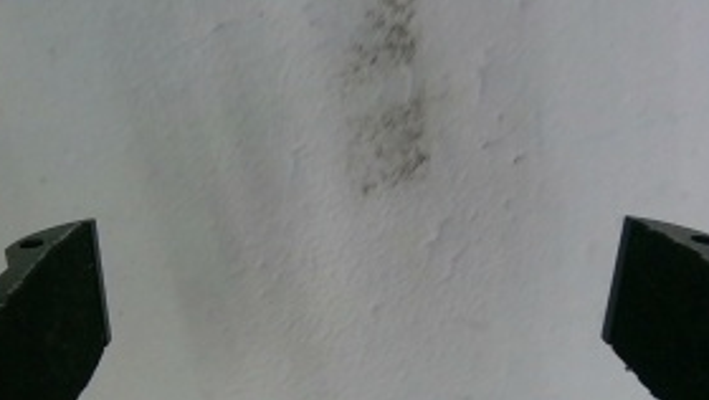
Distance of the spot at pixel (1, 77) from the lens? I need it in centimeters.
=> About 13.3 centimeters.
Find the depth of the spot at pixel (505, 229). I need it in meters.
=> The camera is 0.172 meters from the spot at pixel (505, 229).
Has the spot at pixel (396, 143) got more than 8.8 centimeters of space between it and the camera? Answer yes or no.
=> Yes
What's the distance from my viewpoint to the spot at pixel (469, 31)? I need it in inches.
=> That's 6.1 inches.
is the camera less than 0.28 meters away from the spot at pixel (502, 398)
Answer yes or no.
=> Yes
